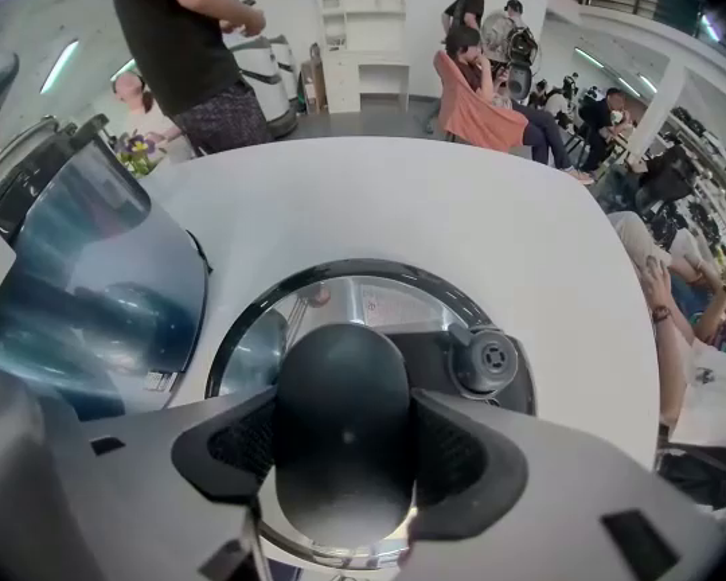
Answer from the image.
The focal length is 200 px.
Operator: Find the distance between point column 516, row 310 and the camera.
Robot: roughly 190 millimetres
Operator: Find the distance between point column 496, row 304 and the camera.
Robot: roughly 193 millimetres
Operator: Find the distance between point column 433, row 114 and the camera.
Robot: roughly 2145 millimetres
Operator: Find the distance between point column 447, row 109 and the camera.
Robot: roughly 1186 millimetres
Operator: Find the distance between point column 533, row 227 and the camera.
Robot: roughly 234 millimetres
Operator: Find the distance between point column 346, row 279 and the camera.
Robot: roughly 166 millimetres
